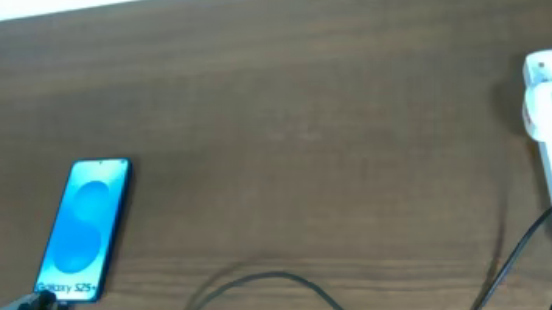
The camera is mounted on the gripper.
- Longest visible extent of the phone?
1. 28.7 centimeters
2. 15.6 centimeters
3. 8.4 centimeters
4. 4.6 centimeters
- 2.
